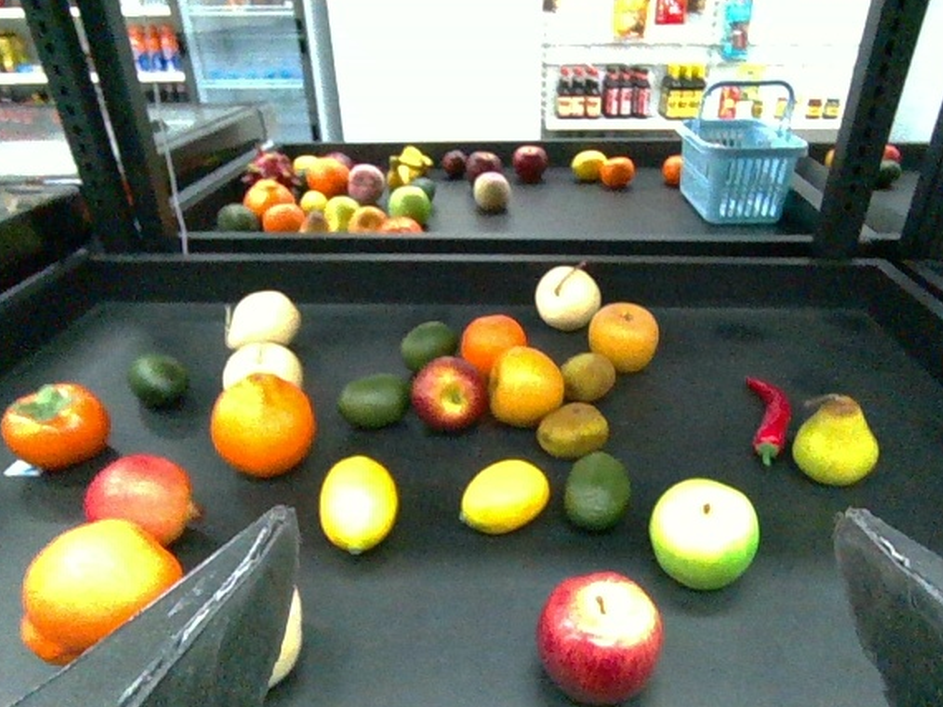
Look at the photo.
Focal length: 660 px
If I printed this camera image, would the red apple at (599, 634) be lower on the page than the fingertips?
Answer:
Yes.
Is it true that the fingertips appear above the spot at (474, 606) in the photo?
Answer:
Yes.
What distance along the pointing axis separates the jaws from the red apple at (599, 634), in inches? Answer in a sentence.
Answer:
Moving straight along its axis, the tool tip reaches the level of the red apple at (599, 634) after 8.9 inches.
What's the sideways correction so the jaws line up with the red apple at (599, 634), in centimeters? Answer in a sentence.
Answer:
The TCP must translate sideways to align with the red apple at (599, 634), by 5.4 centimeters to the right.
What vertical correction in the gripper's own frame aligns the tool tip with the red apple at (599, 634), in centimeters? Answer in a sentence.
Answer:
The up/down move of the end effector in its own frame that lines it up with the red apple at (599, 634) is 30.2 centimeters down.
